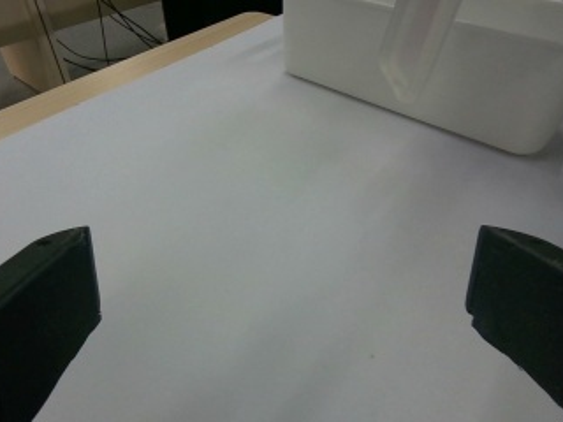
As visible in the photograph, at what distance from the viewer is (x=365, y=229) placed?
275 mm

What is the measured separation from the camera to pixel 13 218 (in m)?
0.256

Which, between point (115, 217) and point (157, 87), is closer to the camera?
point (115, 217)

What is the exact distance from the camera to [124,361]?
0.192 meters

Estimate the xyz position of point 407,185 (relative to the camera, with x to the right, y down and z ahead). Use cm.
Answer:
(9.9, -2.0, 31.3)

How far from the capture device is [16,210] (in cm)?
26.2

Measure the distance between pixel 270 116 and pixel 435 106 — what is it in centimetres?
15.1

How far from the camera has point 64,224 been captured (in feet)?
0.841

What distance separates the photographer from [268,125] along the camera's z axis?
1.195 feet

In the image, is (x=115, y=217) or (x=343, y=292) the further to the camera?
(x=115, y=217)

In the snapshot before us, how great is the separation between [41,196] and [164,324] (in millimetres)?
153

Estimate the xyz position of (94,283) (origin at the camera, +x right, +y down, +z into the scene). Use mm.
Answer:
(-43, 17, 84)

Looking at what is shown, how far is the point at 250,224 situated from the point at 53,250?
0.200m

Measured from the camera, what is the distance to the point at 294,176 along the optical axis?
0.312 metres

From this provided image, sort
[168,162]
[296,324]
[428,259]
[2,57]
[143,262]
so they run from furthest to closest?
[2,57] > [168,162] > [428,259] > [143,262] > [296,324]

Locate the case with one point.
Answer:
(414, 43)

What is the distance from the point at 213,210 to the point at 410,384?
6.52 inches

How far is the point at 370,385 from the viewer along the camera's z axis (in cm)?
19.6

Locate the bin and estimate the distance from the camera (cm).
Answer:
(497,90), 31.6 cm
